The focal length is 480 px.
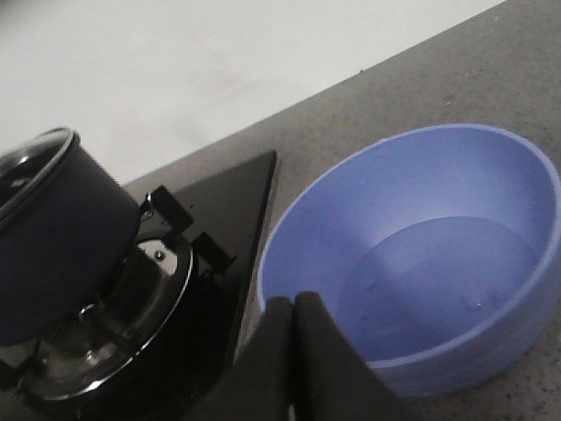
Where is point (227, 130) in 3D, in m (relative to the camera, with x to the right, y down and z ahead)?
(-0.070, -0.106, 0.637)

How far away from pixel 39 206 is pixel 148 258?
12.5cm

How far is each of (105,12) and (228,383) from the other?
58.0cm

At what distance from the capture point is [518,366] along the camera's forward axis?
8.79 inches

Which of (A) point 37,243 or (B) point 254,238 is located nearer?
(A) point 37,243

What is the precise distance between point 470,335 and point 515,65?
31.2cm

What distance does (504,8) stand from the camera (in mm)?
482

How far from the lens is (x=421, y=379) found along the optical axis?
7.31 inches

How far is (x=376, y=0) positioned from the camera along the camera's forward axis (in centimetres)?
51.0

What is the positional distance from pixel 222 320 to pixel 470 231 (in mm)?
187

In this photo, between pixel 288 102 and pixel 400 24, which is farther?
pixel 288 102

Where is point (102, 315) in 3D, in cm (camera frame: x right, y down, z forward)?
(-13.0, 7.7, 36.3)

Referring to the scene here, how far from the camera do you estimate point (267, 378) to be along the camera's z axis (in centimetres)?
7.8

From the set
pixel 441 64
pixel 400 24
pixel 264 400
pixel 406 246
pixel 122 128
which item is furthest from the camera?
pixel 122 128

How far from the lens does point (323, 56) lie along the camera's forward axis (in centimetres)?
55.6

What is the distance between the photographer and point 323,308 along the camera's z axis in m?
0.10

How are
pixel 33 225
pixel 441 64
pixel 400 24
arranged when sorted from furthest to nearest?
pixel 400 24 → pixel 441 64 → pixel 33 225

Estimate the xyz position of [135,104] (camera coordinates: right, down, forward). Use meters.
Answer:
(-0.188, -0.138, 0.632)

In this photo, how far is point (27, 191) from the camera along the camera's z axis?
12.60 inches

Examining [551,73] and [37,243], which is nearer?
[37,243]

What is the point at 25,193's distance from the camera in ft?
1.04

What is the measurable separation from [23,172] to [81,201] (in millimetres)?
90

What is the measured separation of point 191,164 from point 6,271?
33.3 centimetres
